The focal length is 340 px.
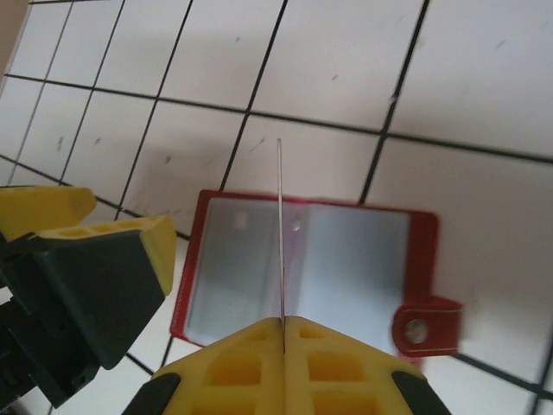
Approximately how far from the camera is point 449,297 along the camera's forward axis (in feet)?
0.545

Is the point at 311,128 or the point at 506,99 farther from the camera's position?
the point at 311,128

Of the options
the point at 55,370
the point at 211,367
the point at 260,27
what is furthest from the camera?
the point at 260,27

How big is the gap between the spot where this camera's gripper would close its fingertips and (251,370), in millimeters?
23

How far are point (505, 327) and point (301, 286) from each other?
0.101 m

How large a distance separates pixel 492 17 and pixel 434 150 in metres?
0.077

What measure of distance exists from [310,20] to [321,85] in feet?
0.170

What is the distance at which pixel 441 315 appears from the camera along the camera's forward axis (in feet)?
0.478

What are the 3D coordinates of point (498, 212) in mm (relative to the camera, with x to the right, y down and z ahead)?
(107, 1, 163)

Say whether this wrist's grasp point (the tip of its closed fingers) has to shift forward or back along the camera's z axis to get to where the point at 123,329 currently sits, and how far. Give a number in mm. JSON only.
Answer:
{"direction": "forward", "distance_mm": 48}

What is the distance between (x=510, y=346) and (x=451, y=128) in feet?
0.357

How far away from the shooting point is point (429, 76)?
18.9 centimetres

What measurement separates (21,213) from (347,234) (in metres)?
0.197

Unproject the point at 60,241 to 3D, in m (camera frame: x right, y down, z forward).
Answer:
(-0.079, 0.011, 0.124)

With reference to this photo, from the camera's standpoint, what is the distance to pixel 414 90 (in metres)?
0.192

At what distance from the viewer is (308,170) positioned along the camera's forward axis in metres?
0.214

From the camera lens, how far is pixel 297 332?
3.16 inches

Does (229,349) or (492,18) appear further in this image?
(492,18)

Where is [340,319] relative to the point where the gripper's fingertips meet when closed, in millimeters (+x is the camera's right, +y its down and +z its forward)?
(33, 25, 93)

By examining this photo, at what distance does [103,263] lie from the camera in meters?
0.130

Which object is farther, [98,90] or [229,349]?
[98,90]

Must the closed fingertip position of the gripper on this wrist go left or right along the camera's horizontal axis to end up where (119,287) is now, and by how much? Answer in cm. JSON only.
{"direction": "left", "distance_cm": 6.5}

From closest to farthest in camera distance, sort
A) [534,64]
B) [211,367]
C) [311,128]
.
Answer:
[211,367] → [534,64] → [311,128]

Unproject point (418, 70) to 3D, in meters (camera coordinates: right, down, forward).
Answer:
(0.081, -0.080, 0.193)

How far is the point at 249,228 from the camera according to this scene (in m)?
0.216

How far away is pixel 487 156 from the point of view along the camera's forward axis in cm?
16.9
